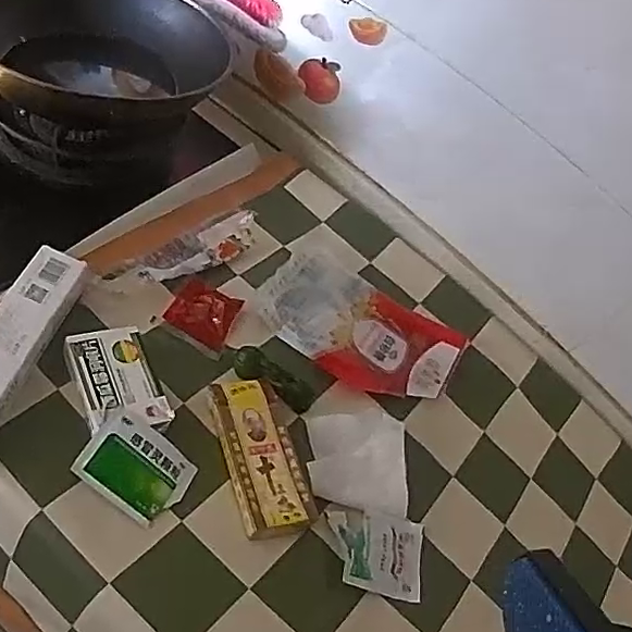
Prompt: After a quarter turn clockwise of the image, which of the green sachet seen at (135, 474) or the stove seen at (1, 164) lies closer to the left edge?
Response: The green sachet.

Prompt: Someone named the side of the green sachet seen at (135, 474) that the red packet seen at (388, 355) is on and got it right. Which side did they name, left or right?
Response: Right.

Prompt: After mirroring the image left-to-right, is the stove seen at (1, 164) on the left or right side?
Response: Right.

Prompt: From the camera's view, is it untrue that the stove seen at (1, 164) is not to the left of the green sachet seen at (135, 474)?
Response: Yes.

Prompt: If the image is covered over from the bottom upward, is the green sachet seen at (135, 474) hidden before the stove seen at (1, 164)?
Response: Yes.

